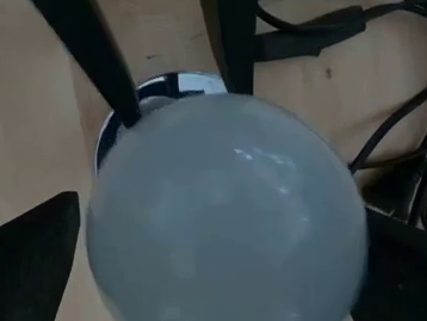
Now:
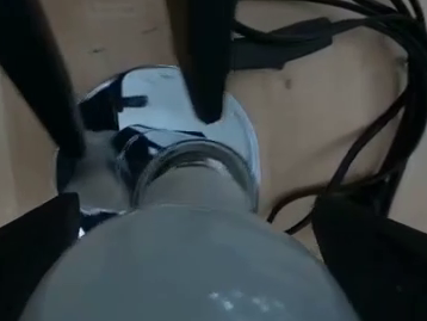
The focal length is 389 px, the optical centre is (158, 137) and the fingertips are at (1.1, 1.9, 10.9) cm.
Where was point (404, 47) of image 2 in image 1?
out of view
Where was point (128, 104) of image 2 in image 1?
[185, 95]
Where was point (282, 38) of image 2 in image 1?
[316, 28]
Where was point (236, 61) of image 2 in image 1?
[271, 51]
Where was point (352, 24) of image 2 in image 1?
[387, 9]
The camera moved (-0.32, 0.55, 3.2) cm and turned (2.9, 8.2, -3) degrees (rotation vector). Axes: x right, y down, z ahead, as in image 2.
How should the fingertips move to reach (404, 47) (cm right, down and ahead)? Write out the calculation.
Same point in image 1: out of view, so can't triangulate
Estimated depth ≈ 22.0 cm
Right of the camera ≈ 14.1 cm
Down from the camera ≈ -5.2 cm
Offset = (right, down, depth) - fingertips = (14.1, -5.2, 22.0) - (1.1, 1.9, 10.9) = (13.0, -7.1, 11.1) cm
Would the fingertips close on that exact spot? no
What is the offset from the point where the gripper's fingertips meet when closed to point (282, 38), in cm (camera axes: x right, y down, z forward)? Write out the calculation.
Same point in image 1: (316, 28)
Lens distortion: small, but the point shifts too little to triangulate reliably
Estimated depth ≈ 19.6 cm
Right of the camera = (x - centre x) × depth / focal length = (282 - 158) × 19.6 / 389 = 6.2 cm
Down from the camera = (y - centre y) × depth / focal length = (38 - 137) × 19.6 / 389 = -5.0 cm
Offset = (right, down, depth) - fingertips = (6.2, -5.0, 19.6) - (1.1, 1.9, 10.9) = (5.1, -6.9, 8.7) cm
Would the fingertips close on that exact spot? no
